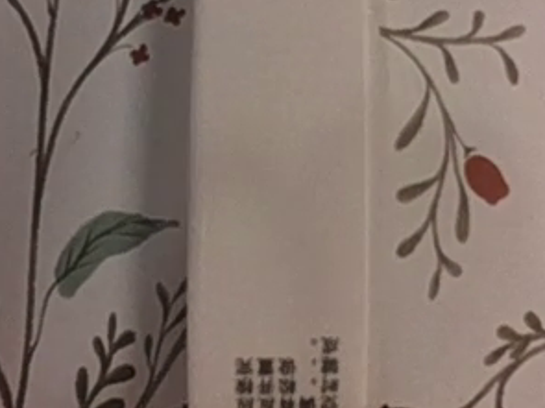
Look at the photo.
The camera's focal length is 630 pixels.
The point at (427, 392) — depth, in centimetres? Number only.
11.8
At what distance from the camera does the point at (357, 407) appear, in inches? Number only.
3.5
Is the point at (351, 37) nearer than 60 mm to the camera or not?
No.
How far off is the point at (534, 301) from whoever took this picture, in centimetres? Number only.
11.8
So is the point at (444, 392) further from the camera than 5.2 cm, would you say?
Yes.
